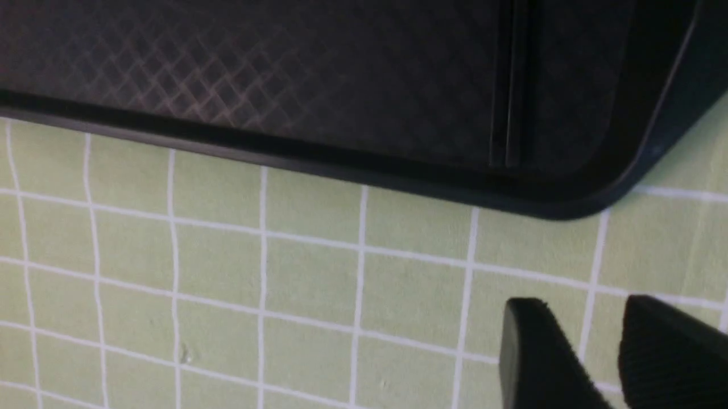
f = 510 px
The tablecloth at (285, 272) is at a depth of two hundred thirty-nine millimetres.
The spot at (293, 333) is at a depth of two hundred forty-seven millimetres.
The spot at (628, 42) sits one hundred seventy-eight millimetres from the camera.
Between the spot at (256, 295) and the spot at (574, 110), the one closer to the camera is the spot at (574, 110).
